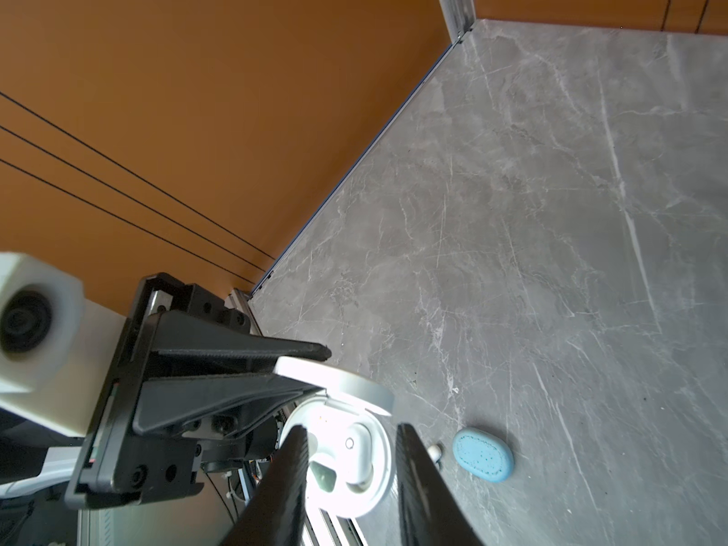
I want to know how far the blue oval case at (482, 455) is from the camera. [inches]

The blue oval case at (482, 455) sits about 12.7 inches away.

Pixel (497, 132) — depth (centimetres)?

Pixel (497, 132) sits about 48.5 centimetres away.

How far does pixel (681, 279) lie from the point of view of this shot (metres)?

Its depth is about 0.318 metres.

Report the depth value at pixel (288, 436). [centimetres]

The depth is 8.6 centimetres.

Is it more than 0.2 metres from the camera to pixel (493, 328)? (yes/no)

Yes.

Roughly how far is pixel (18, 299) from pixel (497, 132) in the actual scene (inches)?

~21.6 inches

